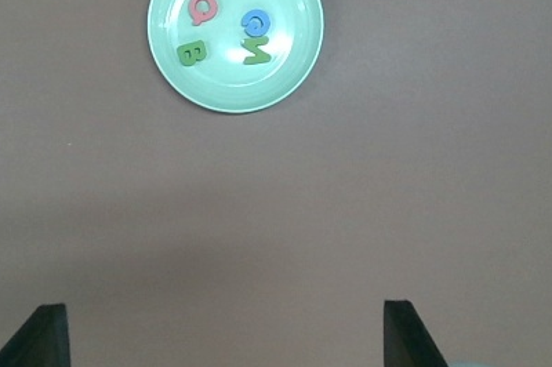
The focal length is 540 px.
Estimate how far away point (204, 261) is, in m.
0.62
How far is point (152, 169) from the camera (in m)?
0.62
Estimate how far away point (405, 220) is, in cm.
62.3
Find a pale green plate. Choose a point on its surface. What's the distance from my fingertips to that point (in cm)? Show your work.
Where the fingertips would meet: pixel (226, 311), depth ≈ 16.4 cm
Pale green plate: pixel (235, 60), depth ≈ 61.6 cm
Forward = object depth - fingertip depth = 61.6 - 16.4 = 45.2 cm
Right of the fingertips ≈ -1.9 cm
Down from the fingertips ≈ -12.5 cm
Straight-line distance = √(forward² + right² + down²) = √(45.2² + (-1.9)² + (-12.5)²) = 46.9 cm
